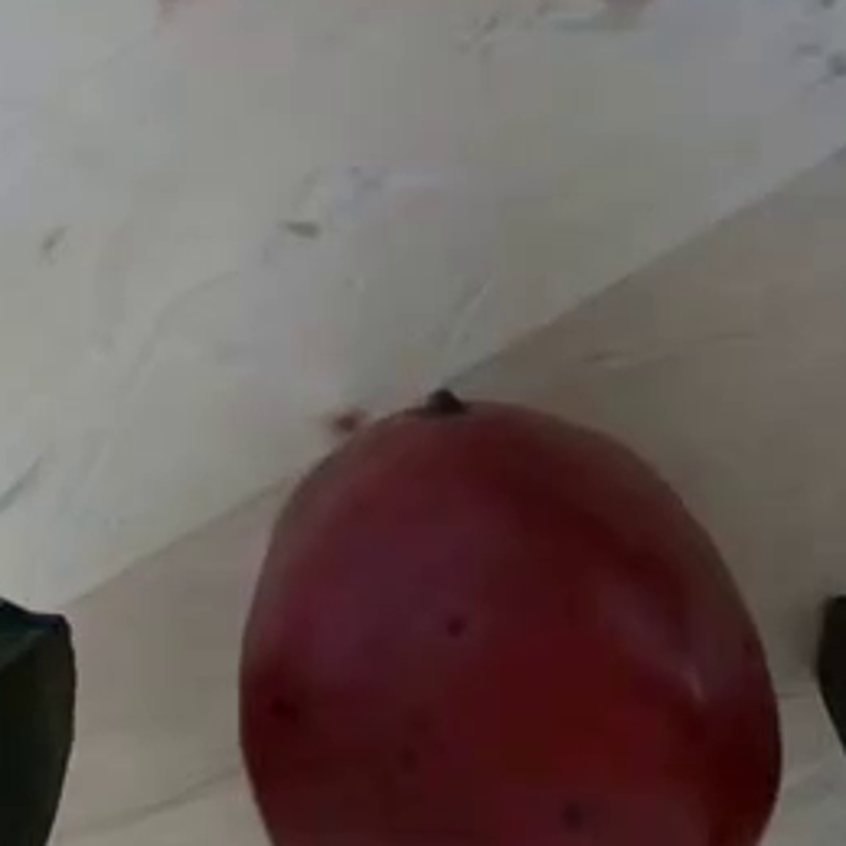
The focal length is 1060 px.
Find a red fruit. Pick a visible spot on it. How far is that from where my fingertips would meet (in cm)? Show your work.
Where the fingertips would meet: at (449, 638), depth ≈ 11.0 cm
Red fruit: at (514, 707), depth ≈ 7.1 cm
Forward = object depth - fingertip depth = 7.1 - 11.0 = -3.9 cm
Right of the fingertips ≈ 0.1 cm
Down from the fingertips ≈ -0.2 cm
Straight-line distance = √(forward² + right² + down²) = √((-3.9)² + 0.1² + (-0.2)²) = 3.9 cm
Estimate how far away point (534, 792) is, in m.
0.071
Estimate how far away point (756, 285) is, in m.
0.100
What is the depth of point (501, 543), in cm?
7.4
